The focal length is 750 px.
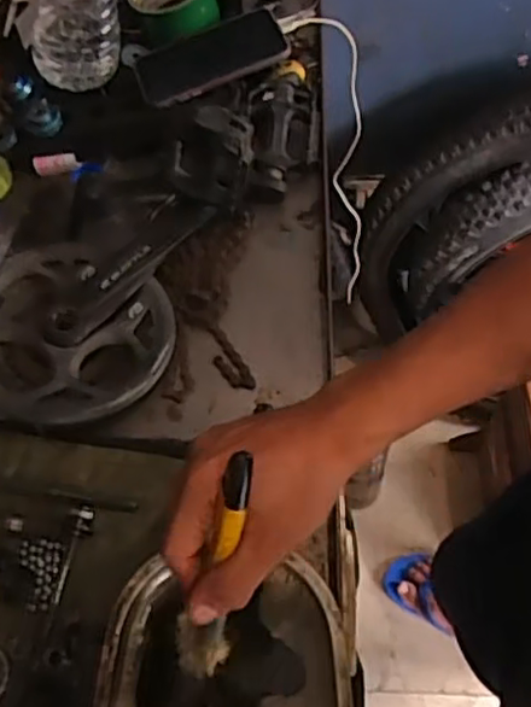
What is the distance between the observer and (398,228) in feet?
4.088

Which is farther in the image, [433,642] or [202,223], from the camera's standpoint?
[433,642]

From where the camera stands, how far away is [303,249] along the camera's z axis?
682mm

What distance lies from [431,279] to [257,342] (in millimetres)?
671

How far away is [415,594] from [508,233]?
61.9 cm

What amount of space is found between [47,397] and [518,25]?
2.913 ft

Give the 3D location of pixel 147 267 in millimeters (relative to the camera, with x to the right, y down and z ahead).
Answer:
(-103, -77, 649)

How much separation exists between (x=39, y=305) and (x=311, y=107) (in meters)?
0.320

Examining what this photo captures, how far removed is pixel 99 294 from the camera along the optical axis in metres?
0.635

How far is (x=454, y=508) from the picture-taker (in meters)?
1.395

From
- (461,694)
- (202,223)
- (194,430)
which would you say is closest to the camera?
(194,430)

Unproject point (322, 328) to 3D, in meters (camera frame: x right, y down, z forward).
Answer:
(0.049, -0.023, 0.653)

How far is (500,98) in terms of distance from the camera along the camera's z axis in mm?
1189

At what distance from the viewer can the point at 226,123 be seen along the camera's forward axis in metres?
0.604

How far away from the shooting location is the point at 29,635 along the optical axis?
0.542 metres

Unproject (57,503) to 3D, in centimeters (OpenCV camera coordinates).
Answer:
(-15.6, 11.0, 57.9)

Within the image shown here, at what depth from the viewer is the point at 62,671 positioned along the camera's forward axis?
522 mm

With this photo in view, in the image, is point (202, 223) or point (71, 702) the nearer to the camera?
point (71, 702)

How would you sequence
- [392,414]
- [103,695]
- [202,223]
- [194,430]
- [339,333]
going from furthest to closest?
[339,333]
[202,223]
[194,430]
[103,695]
[392,414]

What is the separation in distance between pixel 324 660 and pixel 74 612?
171mm

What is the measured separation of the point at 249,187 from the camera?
68.5 cm

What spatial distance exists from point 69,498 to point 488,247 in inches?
32.52
